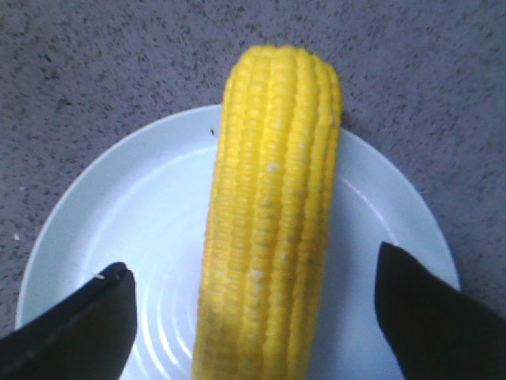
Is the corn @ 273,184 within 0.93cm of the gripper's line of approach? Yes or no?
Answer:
No.
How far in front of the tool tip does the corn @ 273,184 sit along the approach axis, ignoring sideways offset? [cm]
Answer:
2.7cm.
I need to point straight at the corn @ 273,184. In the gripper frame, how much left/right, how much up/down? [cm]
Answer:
Right: 0.5cm / up: 2.3cm.
